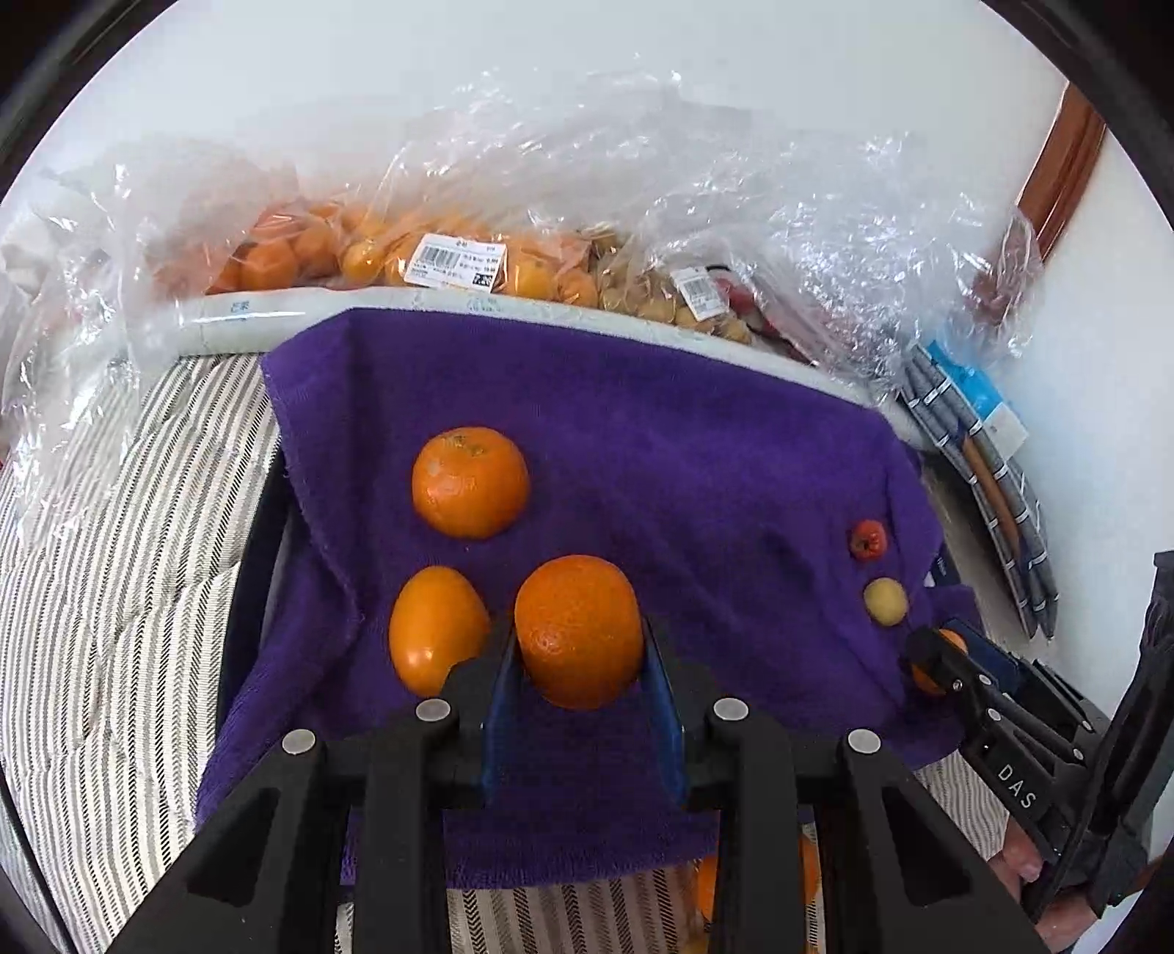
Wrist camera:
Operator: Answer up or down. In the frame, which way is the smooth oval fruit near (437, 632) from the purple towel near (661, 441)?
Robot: Down.
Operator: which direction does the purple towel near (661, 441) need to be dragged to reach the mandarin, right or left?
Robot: Left.
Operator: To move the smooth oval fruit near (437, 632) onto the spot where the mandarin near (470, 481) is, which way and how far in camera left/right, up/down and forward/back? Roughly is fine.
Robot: 3 millimeters to the right, 42 millimeters up, 28 millimeters forward.
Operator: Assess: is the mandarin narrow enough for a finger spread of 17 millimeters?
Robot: No.
